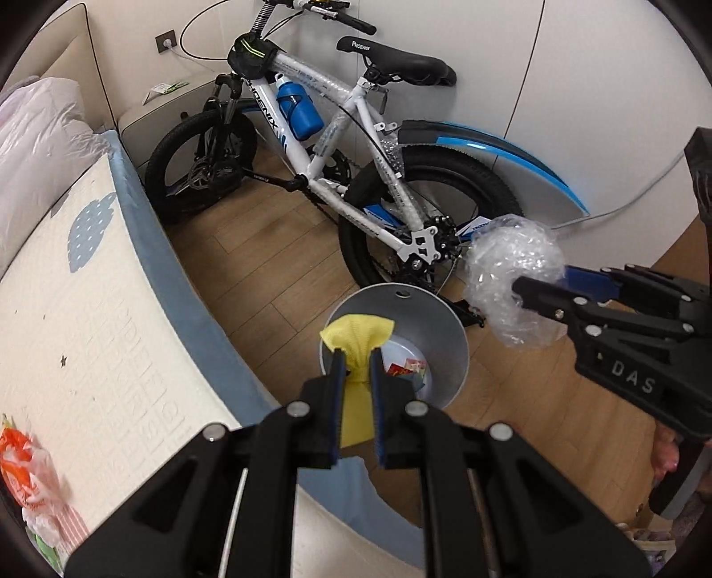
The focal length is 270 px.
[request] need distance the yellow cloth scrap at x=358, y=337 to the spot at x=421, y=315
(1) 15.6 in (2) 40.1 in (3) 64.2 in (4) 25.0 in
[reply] (1)
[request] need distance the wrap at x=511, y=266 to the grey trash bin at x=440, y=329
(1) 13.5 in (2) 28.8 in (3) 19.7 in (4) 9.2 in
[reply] (1)
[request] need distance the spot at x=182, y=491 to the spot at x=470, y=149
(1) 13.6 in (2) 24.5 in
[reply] (2)
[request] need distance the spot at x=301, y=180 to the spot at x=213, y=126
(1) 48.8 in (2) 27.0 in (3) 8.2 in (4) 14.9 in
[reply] (4)
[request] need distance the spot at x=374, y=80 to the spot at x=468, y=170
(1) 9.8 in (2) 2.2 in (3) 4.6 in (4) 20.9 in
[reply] (1)
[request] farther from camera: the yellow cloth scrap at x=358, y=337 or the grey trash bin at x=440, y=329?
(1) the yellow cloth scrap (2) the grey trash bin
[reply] (2)
